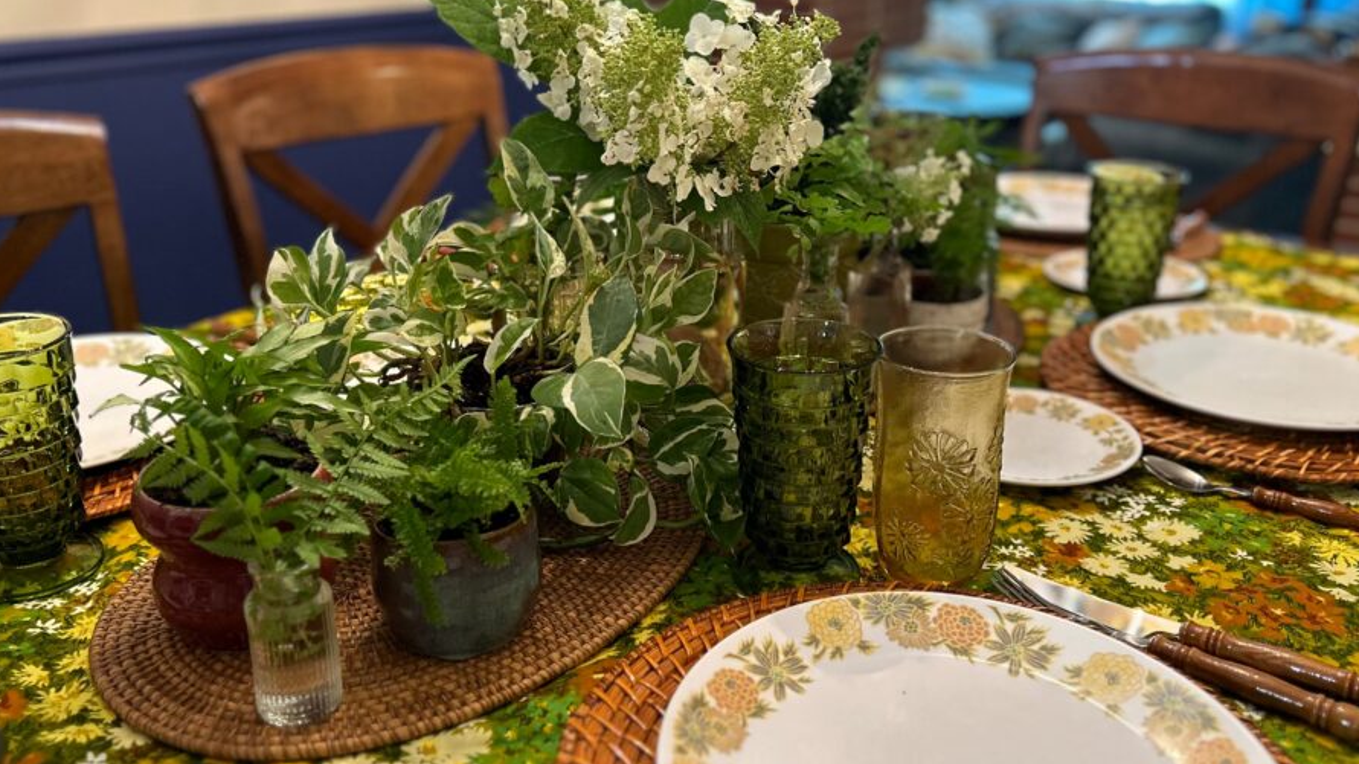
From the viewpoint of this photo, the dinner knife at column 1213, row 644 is 0.808 meters away.
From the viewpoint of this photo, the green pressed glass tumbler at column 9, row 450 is 0.850 meters away.
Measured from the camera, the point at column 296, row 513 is 0.732 meters away.
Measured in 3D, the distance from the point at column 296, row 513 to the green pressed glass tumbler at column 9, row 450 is 0.212 meters.
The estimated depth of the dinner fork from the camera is 0.794 meters.
